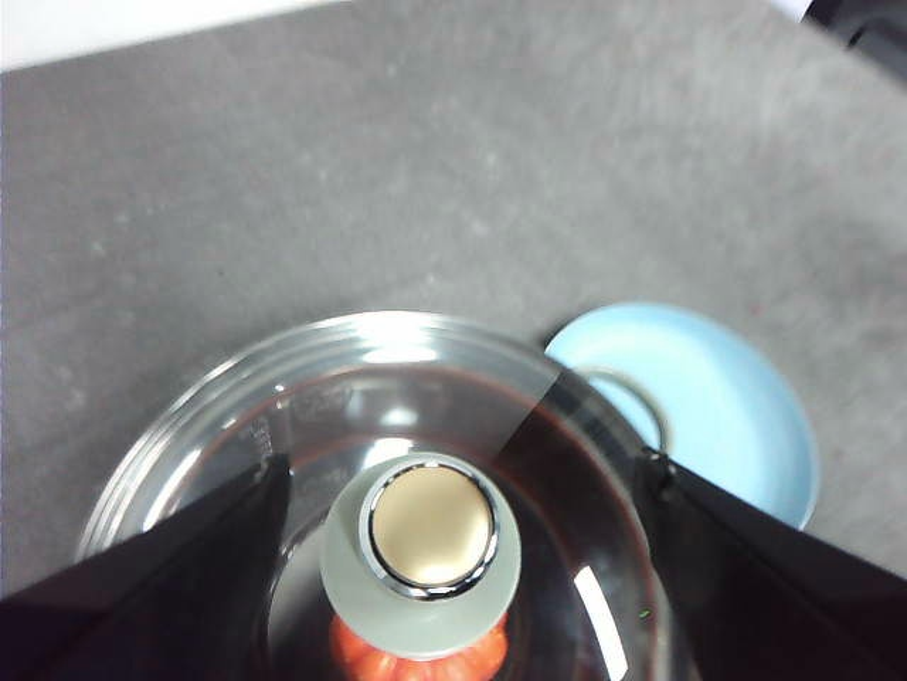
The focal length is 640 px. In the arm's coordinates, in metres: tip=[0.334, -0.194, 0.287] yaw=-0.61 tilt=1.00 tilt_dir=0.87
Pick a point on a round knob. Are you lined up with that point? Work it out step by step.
Round knob: pixel (428, 529)
Spot straight below the gripper: (429, 585)
Error right in the image ≈ -0.001 m
Error up in the image ≈ 0.017 m
Image right, in the arm's axes = (cos(yaw), sin(yaw)) = (cos(-0.61), sin(-0.61)) = (0.820, -0.573)
Image up, in the arm's axes = (-sin(yaw), cos(yaw)) = (0.573, 0.820)
Move = error right × image right + error up × image up = -0.001 × (0.820, -0.573) + 0.017 × (0.573, 0.820) = (0.009, 0.015) m
New position = tip + move = (0.334, -0.194) + (0.009, 0.015) = (0.343, -0.179) m
Length of the move = √(0.009² + 0.015²) = 0.017 m
Lined up (within 0.02 m)? 0.017 < 0.02, so yes
